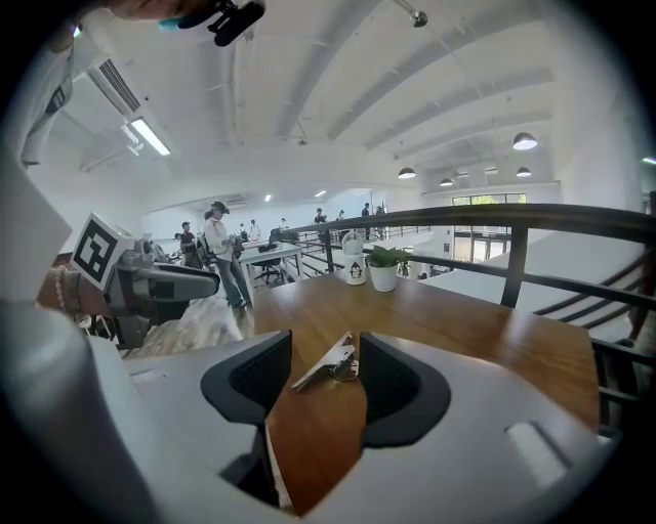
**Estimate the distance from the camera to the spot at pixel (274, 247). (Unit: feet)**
6.9 feet.

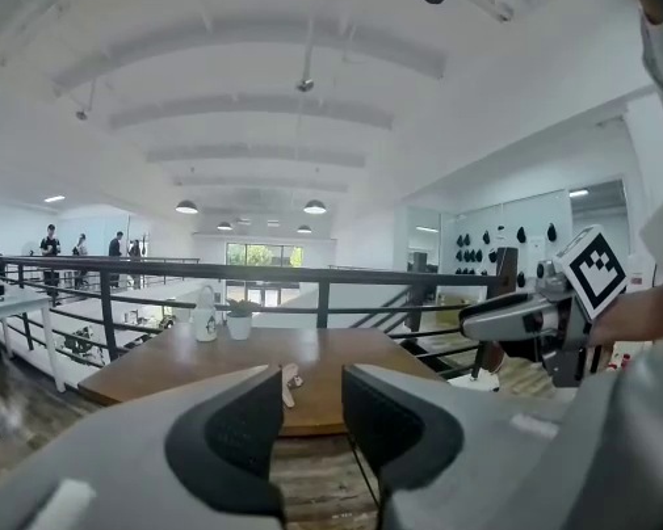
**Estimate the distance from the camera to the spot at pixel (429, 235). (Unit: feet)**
13.4 feet.

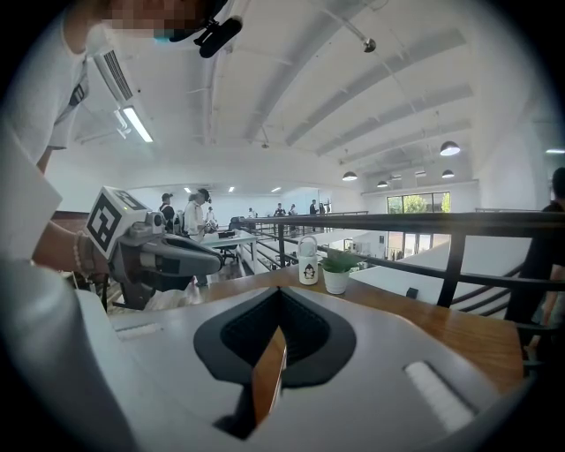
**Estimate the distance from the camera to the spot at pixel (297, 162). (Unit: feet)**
14.4 feet.

